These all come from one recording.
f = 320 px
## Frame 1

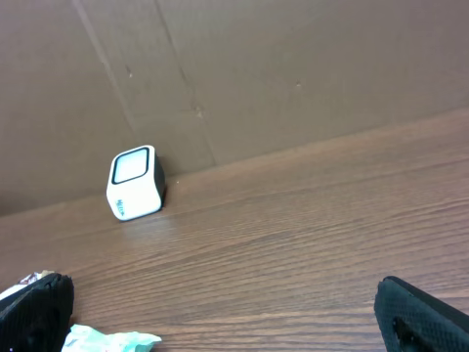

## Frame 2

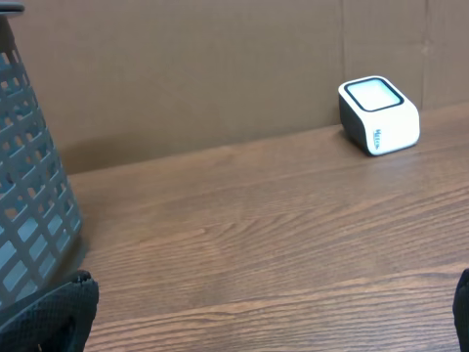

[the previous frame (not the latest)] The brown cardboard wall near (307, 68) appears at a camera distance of 53.9 cm.
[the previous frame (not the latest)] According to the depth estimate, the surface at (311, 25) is 50.6 cm from the camera.
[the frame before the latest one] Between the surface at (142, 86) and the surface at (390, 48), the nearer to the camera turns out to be the surface at (390, 48).
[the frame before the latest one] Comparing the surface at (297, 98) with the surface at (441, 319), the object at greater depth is the surface at (297, 98).
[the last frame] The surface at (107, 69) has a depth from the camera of 59.1 cm.
